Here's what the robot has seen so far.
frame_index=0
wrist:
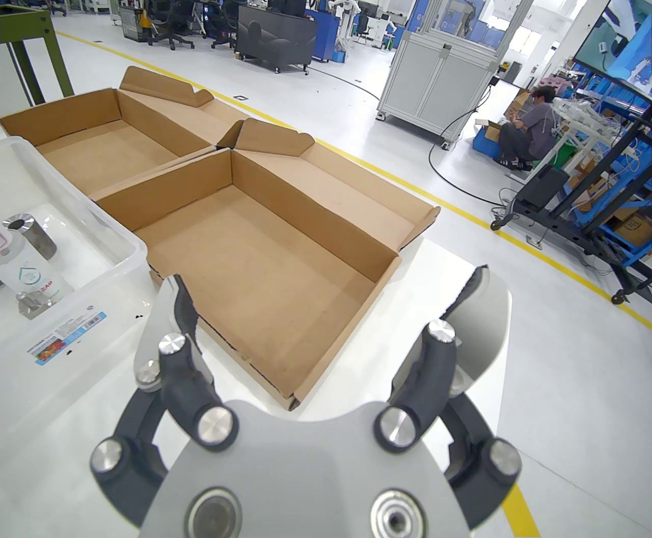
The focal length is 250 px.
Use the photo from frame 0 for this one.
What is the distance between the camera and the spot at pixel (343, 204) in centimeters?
40.1 cm.
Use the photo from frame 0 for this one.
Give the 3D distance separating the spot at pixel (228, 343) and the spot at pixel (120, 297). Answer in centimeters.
11.1 cm.
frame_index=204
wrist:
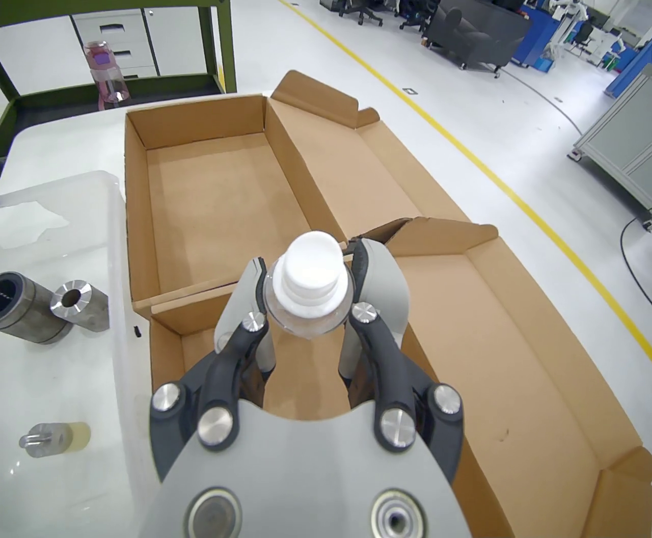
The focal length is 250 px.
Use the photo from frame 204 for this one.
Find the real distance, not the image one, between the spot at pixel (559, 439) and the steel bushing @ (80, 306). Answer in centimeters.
50.3 cm.
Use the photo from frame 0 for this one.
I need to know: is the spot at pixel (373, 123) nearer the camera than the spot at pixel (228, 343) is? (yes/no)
No.
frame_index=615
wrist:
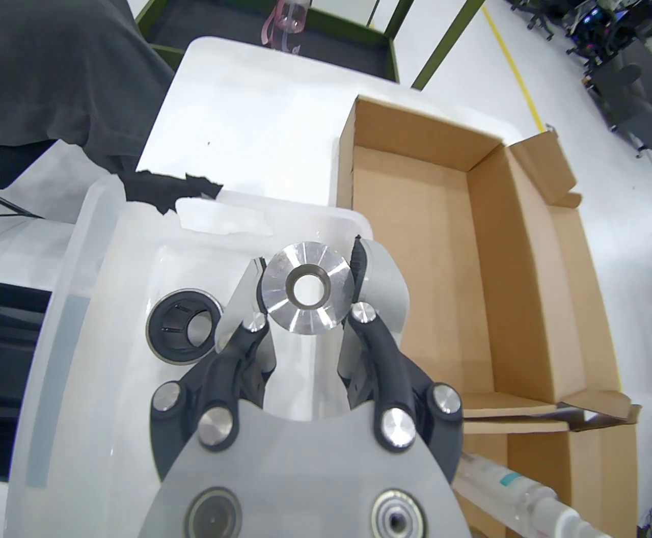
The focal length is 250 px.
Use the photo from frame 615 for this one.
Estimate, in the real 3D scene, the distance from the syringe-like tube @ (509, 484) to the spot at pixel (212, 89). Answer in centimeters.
52.5 cm.
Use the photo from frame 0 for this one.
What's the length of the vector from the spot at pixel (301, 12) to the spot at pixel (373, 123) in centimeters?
194.4 cm.
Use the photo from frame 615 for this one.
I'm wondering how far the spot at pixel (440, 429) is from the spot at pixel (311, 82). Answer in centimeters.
44.0 cm.
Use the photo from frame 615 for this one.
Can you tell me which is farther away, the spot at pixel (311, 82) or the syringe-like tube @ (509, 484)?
The spot at pixel (311, 82).
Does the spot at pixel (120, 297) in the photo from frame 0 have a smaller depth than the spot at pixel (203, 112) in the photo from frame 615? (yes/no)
Yes.
